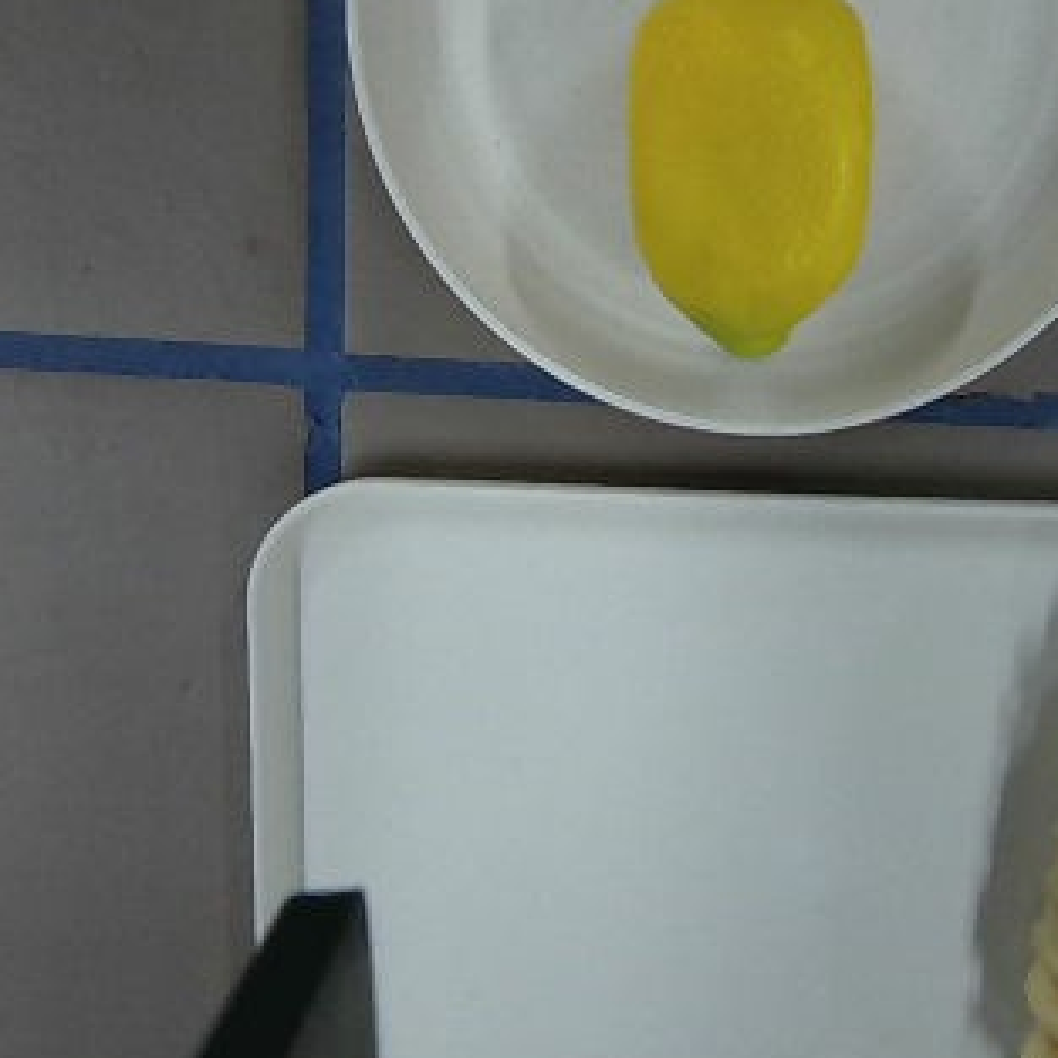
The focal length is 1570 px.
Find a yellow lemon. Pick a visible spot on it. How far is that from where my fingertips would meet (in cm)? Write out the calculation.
Where the fingertips would meet: pixel (839, 917), depth ~ 16.0 cm
Yellow lemon: pixel (752, 96), depth ~ 33.4 cm
Ahead = object depth - fingertip depth = 33.4 - 16.0 = 17.4 cm
Right of the fingertips ~ -0.6 cm
Down from the fingertips ~ -11.2 cm
Distance = sqrt(ahead**2 + right**2 + down**2) = sqrt(17.4**2 + (-0.6)**2 + (-11.2)**2) = 20.7 cm
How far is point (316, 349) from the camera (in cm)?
40.8
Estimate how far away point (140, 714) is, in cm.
43.0
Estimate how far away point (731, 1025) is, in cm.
45.1
